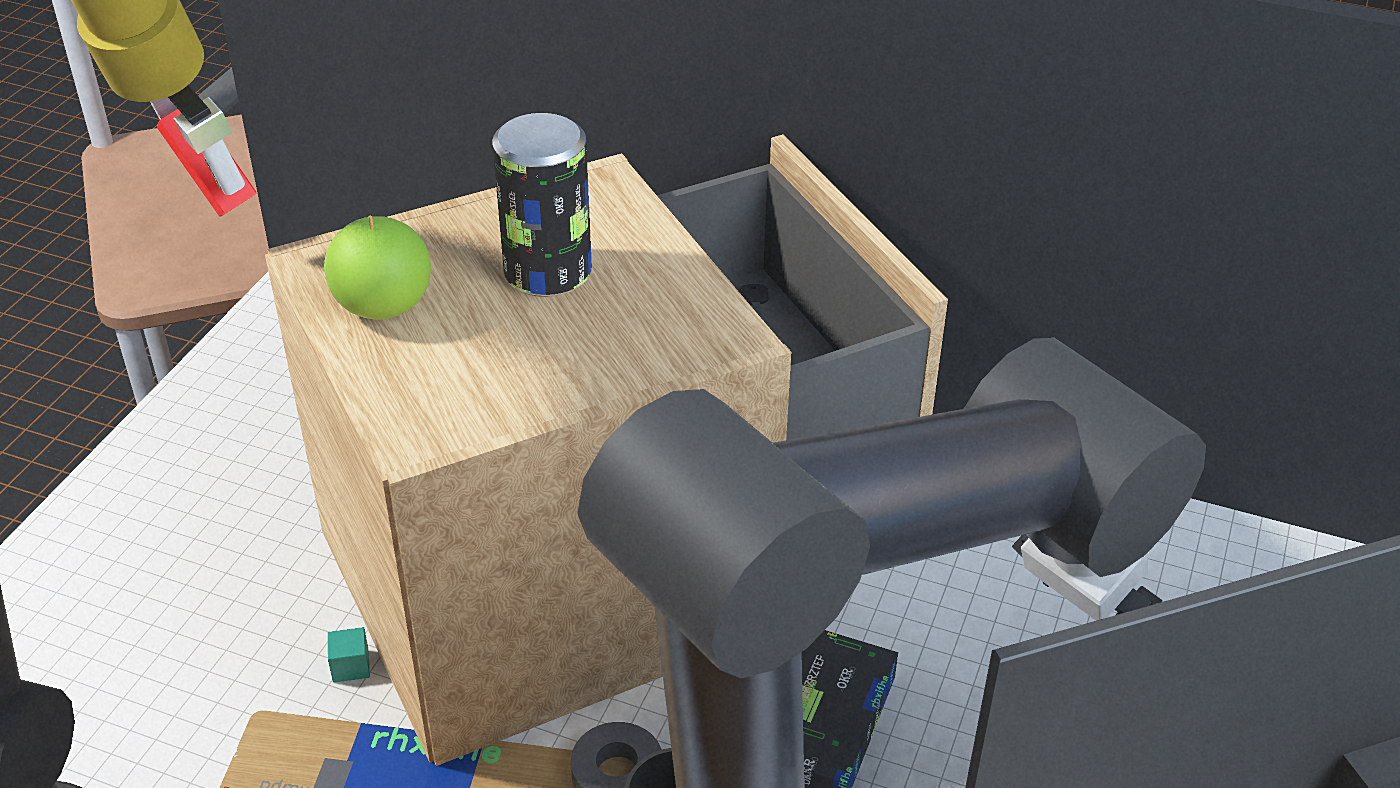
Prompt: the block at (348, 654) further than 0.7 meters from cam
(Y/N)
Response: Y

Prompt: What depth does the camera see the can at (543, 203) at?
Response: About 1.16 meters.

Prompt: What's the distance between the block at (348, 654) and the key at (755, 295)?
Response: Around 0.46 meters.

